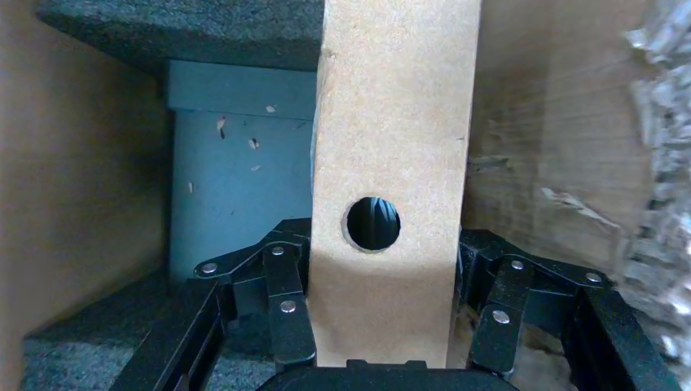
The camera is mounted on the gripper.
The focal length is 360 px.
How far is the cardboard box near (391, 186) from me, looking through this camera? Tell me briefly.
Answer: The camera sees the cardboard box near (391, 186) at a depth of 11.6 centimetres.
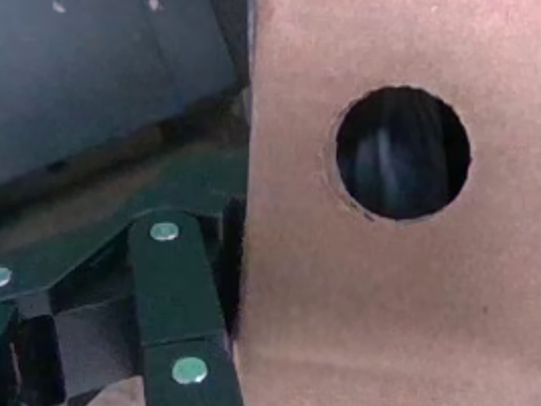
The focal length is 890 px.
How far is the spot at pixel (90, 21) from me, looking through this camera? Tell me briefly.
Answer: The camera sees the spot at pixel (90, 21) at a depth of 54.6 centimetres.
